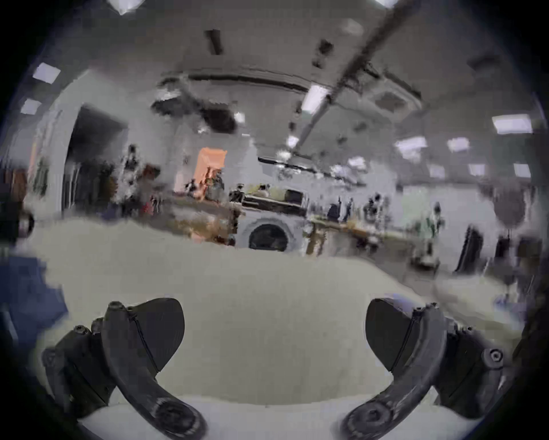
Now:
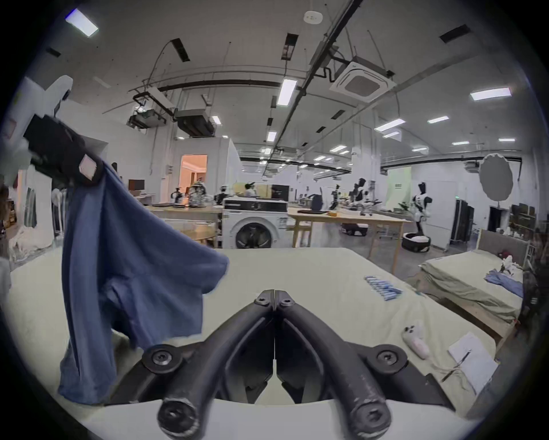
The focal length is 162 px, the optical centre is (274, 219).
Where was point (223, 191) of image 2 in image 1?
[239, 188]
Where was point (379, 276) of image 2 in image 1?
[396, 294]
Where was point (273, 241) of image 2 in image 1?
[288, 245]
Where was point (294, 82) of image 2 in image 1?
[322, 89]
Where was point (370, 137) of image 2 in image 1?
[390, 153]
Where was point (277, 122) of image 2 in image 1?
[299, 128]
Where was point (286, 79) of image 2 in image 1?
[314, 85]
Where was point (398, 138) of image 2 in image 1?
[417, 157]
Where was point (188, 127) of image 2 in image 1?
[211, 121]
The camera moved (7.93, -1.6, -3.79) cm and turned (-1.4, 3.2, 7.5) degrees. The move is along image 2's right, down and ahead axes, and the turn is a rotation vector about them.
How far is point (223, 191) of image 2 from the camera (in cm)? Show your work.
In image 1: (239, 188)
Lens distortion: small
Corrected for the turn = (239, 188) rotated by (1.4, -3.2, -7.5) degrees = (225, 189)
Disparity in x = 225 - 223 = 2 px, too small to triangulate
Depth ≈ 280.6 cm
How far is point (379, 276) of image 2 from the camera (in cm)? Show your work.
In image 1: (396, 294)
Lens distortion: too large to triangulate
Depth ≈ 65.8 cm
